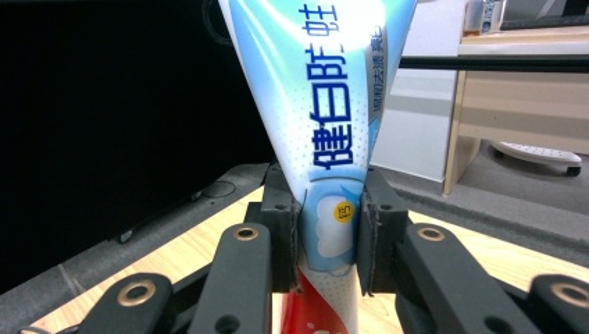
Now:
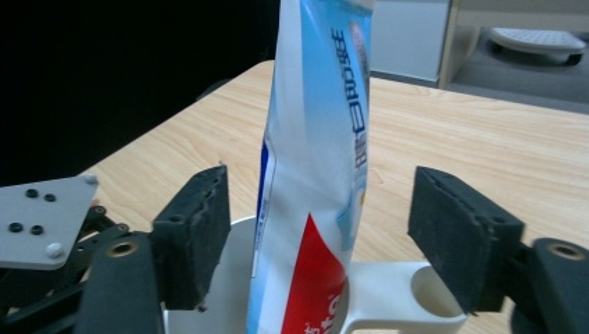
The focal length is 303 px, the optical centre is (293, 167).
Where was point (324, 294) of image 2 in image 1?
out of view
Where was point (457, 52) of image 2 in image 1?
[461, 156]
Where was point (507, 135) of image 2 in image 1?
[501, 277]
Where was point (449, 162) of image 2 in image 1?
hidden
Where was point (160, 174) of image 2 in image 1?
hidden
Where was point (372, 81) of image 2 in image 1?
hidden
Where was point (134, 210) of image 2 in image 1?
hidden
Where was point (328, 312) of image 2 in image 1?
out of view
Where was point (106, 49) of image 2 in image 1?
[143, 134]
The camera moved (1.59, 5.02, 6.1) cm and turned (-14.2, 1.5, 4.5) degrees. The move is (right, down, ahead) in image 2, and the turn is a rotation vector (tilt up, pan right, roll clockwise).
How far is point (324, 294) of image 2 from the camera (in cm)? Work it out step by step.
Match in image 1: out of view, so can't triangulate
Estimated depth ≈ 8.9 cm
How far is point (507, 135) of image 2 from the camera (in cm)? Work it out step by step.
Match in image 1: (501, 277)
Lens distortion: small
Without the rotation = (501, 277) rotated by (14.2, -1.5, -4.5) degrees = (484, 182)
Disparity in y = 182 - 135 = 47 px
Pixels from centre = 182 - 167 = 15 px
Depth = (focal length * move down - pixels from centre * move ahead) / disparity = (303 * 5.02 - 15 * 6.1) / 47 = (1521.06 - 91.5) / 47 = 1429.56 / 47 = 30.4 cm
